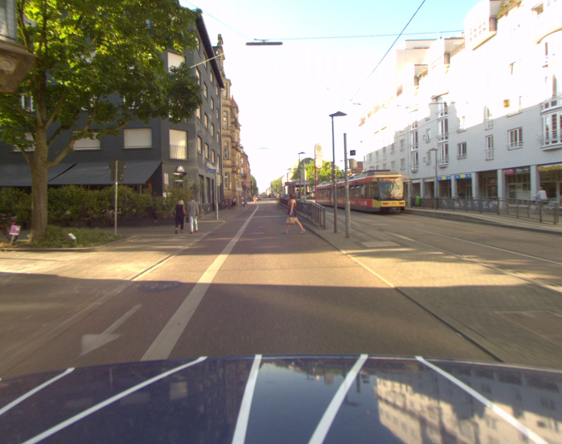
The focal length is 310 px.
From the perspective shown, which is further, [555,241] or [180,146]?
[180,146]

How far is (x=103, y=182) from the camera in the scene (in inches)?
694

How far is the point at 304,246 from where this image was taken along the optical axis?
10.2 meters

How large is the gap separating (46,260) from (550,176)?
35.8m

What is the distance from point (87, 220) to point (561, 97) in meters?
31.8

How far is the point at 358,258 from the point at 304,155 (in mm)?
16542

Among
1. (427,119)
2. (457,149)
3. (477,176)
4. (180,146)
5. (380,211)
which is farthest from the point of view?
(427,119)

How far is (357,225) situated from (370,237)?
13.1ft

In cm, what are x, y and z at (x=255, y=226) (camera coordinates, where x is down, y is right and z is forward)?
(24, -151, 1768)

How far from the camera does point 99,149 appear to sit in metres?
20.6

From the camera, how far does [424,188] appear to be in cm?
4111

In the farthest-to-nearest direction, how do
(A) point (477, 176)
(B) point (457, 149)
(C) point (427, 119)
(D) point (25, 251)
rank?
(C) point (427, 119) > (B) point (457, 149) > (A) point (477, 176) > (D) point (25, 251)

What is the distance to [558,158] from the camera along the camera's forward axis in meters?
22.8

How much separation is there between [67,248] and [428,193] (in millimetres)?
46015

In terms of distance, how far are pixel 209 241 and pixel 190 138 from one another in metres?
12.5

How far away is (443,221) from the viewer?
18.5 m

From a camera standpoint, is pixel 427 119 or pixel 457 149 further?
pixel 427 119

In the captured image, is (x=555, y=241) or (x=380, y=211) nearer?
(x=555, y=241)

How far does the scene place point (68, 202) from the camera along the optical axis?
659 inches

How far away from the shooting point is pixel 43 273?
6.76 metres

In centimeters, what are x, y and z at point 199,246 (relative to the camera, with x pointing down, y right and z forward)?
(88, -298, 1108)

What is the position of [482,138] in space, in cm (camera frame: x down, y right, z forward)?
(-779, 1849, 2992)

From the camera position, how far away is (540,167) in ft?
80.2
